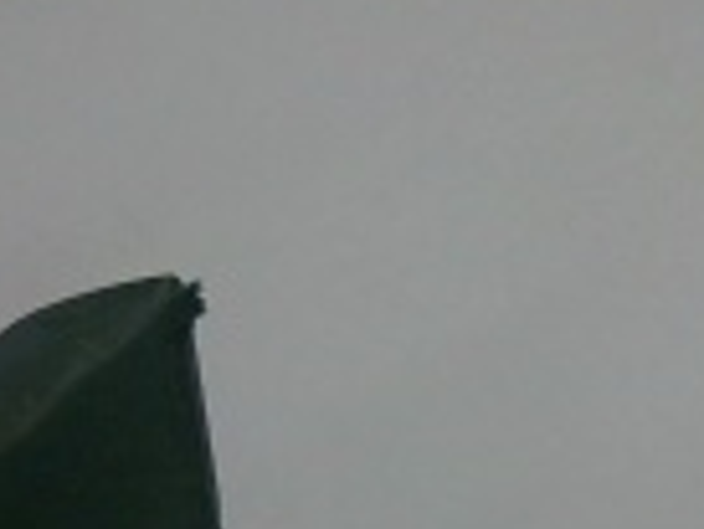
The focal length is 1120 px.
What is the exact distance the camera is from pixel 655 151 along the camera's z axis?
30.1cm

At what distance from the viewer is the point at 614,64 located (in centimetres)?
33.6

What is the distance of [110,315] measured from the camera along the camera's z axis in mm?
94

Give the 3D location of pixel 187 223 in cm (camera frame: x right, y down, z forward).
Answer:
(-3.9, -0.9, 29.9)

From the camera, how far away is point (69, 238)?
0.983 ft

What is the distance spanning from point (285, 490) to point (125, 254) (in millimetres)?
88

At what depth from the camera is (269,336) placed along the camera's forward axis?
0.263 m

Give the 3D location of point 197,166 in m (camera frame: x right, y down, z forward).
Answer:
(-0.038, -0.025, 0.318)

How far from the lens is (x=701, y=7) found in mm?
357

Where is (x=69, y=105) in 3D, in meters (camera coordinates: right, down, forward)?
(-0.076, -0.043, 0.348)

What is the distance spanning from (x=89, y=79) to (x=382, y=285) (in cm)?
13.1

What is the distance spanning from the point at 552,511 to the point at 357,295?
0.079 metres

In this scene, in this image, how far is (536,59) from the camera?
342 millimetres

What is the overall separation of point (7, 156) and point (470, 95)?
0.409 ft

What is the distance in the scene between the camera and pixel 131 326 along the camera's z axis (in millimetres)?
91

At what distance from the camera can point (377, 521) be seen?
21.9 centimetres
